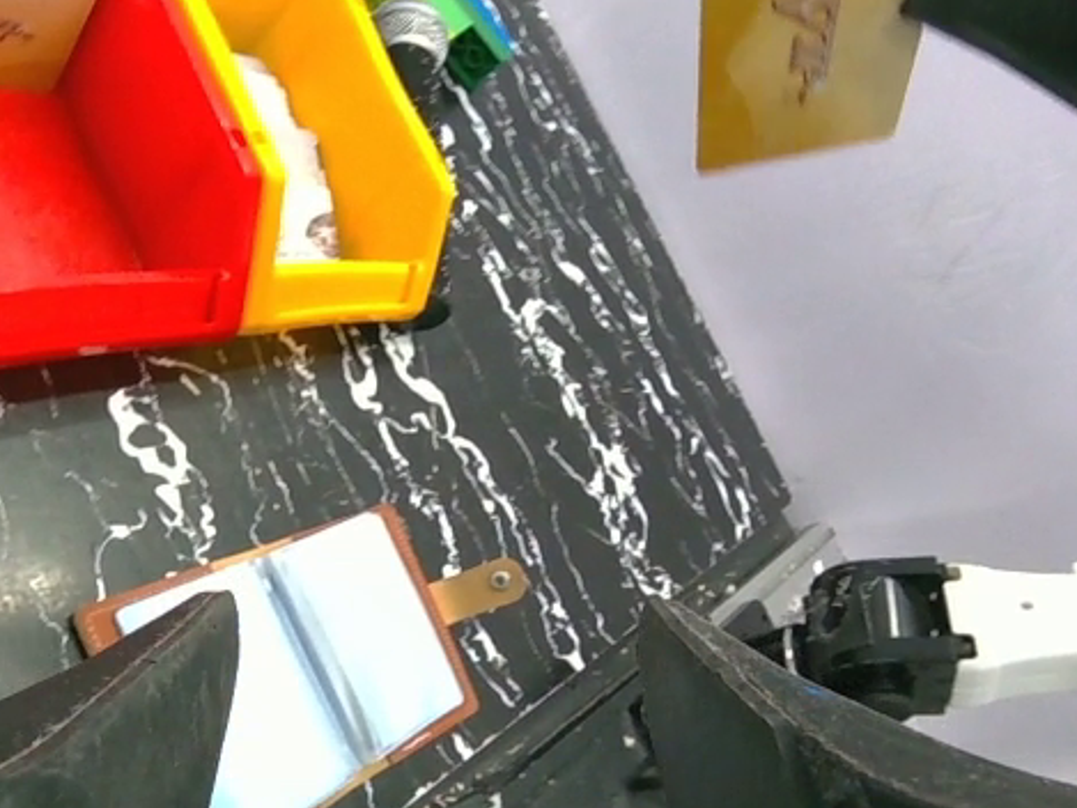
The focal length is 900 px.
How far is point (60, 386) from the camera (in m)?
0.338
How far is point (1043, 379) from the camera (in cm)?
66.0
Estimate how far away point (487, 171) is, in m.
0.623
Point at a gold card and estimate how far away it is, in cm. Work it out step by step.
Pixel: (809, 44)
Opposite edges: (701, 60), (912, 60)
Apparent size = 912 − 701 = 211 px
True size ≈ 5.2 cm
Distance = focal length × true size / apparent size = 900 × 5.2 / 211 = 22.2 cm
